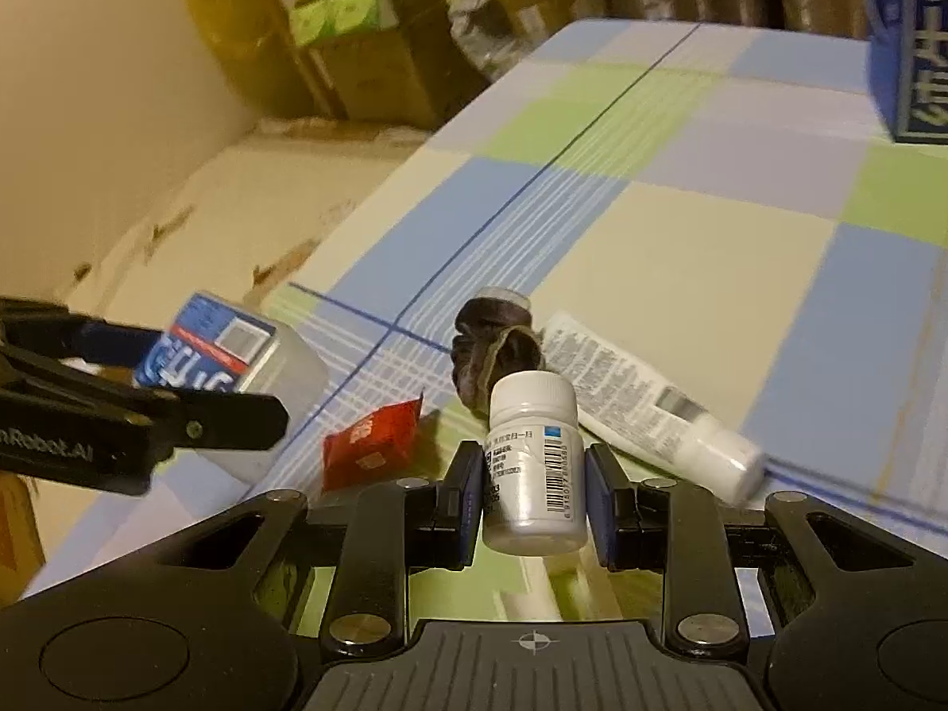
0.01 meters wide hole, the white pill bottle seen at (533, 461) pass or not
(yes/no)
no

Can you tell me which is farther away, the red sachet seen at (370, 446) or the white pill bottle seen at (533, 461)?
the red sachet

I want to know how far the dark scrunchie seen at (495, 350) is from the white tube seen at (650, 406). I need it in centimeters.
~7.4 centimeters

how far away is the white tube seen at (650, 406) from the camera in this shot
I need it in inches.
~10.3 inches

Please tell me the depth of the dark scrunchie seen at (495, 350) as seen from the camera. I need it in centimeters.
~27.1 centimeters

